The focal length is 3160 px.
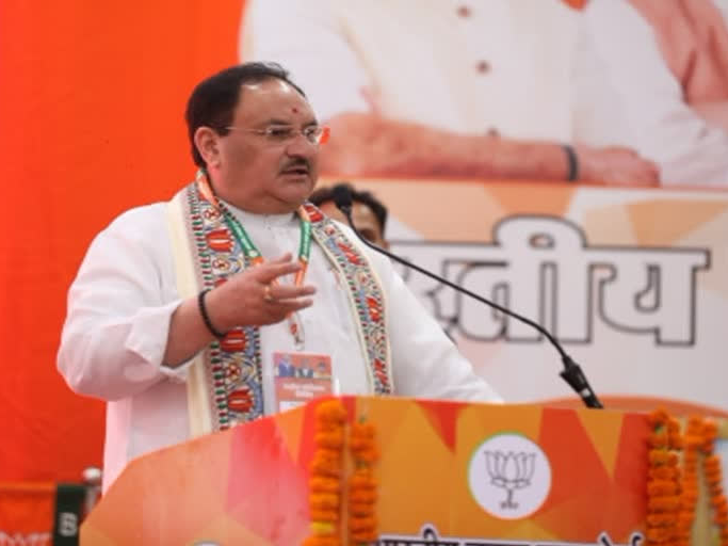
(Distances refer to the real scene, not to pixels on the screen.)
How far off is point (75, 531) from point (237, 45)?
1.86m

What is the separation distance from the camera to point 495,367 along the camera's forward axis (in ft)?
34.6

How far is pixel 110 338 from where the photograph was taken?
17.8 ft

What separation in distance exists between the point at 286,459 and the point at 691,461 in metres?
0.78

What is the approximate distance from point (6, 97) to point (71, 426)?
35.7 inches

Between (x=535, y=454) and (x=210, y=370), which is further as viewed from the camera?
(x=210, y=370)

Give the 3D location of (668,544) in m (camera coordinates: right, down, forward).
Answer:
(0.46, 0.41, 4.81)

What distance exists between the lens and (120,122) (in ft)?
25.3

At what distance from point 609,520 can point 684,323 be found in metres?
6.15

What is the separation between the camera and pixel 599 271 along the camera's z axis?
10.7m

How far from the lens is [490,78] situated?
35.2 feet

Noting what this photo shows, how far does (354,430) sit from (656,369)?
6.49 metres

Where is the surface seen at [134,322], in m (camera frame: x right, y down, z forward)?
(-0.39, 0.08, 5.39)

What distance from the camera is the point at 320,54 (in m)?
10.5

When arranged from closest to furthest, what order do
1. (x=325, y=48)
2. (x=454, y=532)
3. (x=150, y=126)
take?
(x=454, y=532) → (x=150, y=126) → (x=325, y=48)

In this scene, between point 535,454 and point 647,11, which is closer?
point 535,454

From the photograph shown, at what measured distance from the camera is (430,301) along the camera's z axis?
10533 millimetres

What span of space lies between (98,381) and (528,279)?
533 cm

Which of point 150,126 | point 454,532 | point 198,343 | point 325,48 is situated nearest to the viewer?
point 454,532

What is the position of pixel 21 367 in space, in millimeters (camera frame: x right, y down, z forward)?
(-855, 236, 7882)

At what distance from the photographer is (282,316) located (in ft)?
16.9

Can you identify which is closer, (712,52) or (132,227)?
(132,227)

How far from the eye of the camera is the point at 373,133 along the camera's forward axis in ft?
34.6
